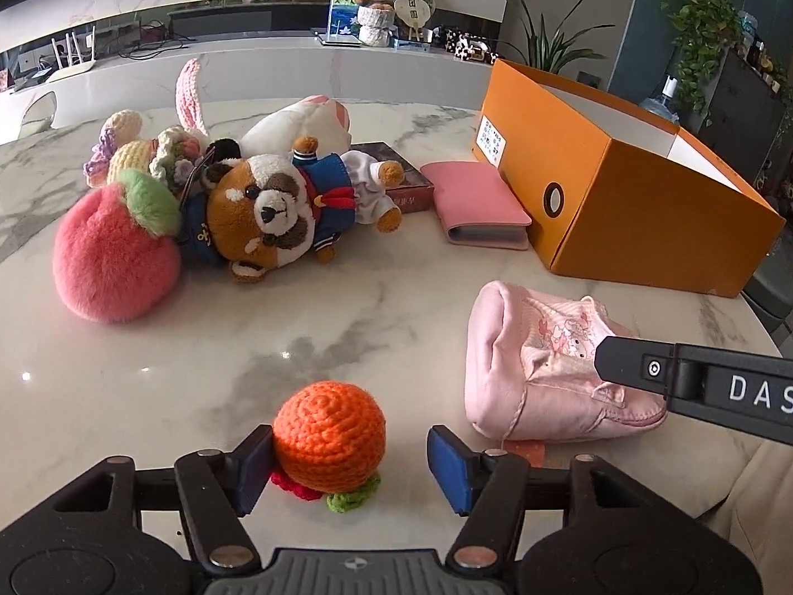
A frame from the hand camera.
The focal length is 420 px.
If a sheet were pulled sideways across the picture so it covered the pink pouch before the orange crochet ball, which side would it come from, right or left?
Right.
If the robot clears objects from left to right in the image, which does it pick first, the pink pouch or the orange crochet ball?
The orange crochet ball.
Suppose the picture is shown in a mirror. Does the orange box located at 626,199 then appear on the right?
No.
